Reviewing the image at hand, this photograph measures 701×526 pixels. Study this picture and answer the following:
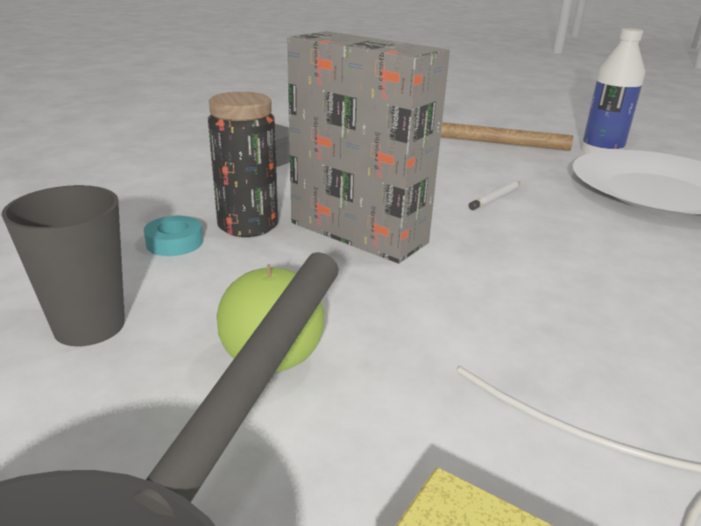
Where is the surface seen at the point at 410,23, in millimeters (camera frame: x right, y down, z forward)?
(228, -910, 2226)

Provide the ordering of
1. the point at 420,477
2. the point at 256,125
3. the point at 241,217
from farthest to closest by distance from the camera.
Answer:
the point at 241,217, the point at 256,125, the point at 420,477

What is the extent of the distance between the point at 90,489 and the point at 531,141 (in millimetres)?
853

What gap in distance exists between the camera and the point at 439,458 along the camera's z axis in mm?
385

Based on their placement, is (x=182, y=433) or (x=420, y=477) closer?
(x=182, y=433)

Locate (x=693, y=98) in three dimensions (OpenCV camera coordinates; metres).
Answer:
(0.756, -0.362, 1.292)

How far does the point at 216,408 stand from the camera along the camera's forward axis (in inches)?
10.86

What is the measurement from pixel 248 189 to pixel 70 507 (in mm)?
404

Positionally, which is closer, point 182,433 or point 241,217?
point 182,433

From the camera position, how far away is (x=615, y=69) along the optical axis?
34.09 inches

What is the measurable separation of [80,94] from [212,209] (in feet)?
2.12

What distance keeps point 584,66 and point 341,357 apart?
1415mm

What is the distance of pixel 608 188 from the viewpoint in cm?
79.5

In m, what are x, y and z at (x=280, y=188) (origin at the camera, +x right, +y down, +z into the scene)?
(-0.092, -0.099, 0.778)

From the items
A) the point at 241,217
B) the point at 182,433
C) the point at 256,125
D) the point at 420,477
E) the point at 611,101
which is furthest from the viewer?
the point at 611,101

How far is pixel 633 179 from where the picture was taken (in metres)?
0.83

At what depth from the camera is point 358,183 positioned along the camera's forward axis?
1.968 ft

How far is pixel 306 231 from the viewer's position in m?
0.67

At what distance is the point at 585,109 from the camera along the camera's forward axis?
1.19 meters

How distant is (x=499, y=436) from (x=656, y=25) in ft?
8.28

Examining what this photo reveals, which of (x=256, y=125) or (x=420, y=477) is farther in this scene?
(x=256, y=125)

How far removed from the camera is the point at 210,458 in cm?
26.4

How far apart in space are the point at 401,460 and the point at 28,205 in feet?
1.13
